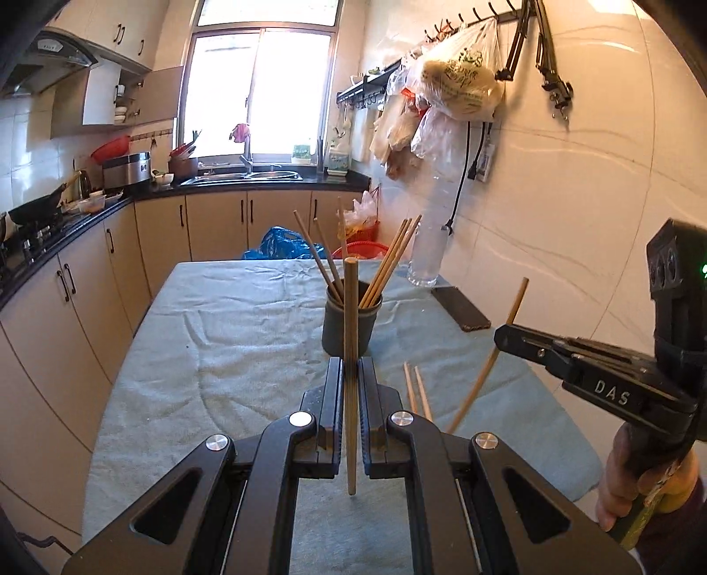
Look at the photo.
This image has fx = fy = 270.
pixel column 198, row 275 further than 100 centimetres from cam no
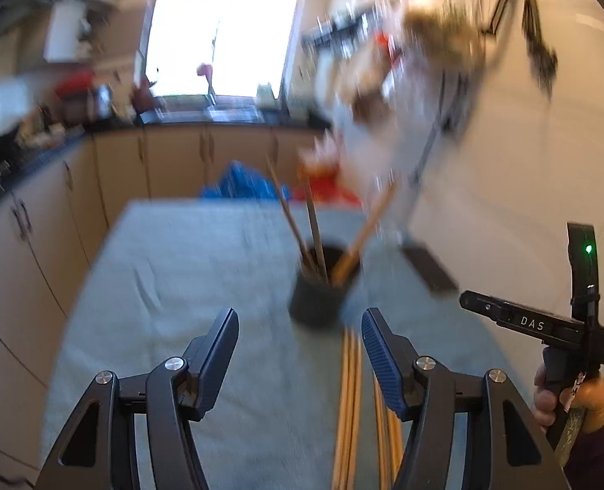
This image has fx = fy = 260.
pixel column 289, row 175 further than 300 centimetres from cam no
